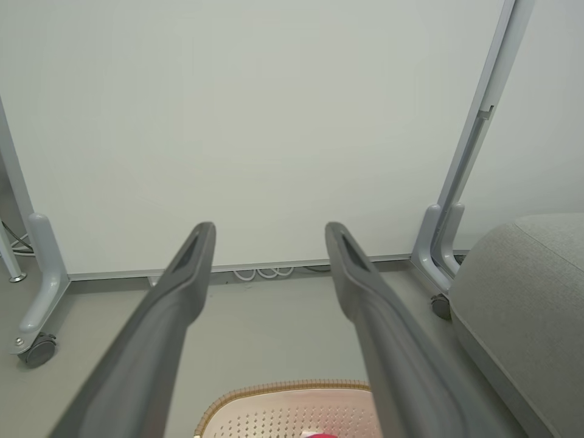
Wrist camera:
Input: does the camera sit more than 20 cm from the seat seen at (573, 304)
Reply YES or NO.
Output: YES.
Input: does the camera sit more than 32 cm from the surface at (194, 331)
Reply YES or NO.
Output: YES.
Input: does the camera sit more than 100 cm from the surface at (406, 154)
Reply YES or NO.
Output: NO.
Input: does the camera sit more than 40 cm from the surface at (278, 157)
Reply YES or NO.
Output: YES.
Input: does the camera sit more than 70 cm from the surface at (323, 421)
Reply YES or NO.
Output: NO.
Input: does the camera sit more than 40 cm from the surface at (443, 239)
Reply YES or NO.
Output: YES.
